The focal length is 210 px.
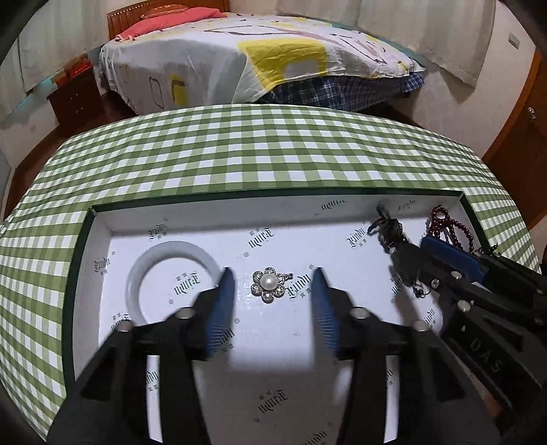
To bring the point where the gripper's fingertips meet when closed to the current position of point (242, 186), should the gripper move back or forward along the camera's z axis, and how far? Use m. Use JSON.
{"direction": "forward", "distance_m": 0.046}

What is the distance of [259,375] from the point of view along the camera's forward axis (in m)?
0.099

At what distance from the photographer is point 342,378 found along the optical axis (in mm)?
98

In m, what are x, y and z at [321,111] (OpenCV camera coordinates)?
(0.073, -0.170, 0.292)

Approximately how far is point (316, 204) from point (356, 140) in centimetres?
17.0

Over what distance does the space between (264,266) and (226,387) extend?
0.083 metres

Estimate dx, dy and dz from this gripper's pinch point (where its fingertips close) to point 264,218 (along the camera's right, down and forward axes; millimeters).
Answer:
(-6, -36, 15)

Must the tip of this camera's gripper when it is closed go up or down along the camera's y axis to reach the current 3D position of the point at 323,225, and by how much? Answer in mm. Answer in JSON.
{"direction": "up", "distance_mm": 31}

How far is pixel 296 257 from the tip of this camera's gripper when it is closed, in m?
0.022

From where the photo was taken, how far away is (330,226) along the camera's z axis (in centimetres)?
15.5

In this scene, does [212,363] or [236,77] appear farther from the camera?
[236,77]

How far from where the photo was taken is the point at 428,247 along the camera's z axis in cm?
12.7

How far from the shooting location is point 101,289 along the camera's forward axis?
4.39 inches

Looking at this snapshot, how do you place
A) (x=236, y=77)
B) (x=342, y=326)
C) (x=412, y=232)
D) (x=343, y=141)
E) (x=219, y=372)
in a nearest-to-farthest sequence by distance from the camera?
1. (x=342, y=326)
2. (x=219, y=372)
3. (x=412, y=232)
4. (x=343, y=141)
5. (x=236, y=77)

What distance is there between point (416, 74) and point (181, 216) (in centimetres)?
147.7

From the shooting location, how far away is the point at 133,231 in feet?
0.445

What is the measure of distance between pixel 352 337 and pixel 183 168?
0.203 metres

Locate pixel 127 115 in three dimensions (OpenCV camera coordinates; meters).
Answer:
(-1.096, -0.784, 1.148)

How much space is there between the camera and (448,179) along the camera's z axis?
0.727 ft

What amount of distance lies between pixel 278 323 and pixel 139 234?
0.119 meters

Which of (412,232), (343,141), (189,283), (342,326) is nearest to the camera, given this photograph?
(342,326)

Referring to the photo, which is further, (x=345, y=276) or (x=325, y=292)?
(x=345, y=276)

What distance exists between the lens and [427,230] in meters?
0.160

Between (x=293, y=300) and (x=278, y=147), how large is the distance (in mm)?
167

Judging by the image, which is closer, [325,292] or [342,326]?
[342,326]

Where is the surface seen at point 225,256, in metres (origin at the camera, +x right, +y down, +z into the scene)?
(-0.032, 0.024, 0.137)

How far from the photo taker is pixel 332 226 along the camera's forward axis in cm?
15.6
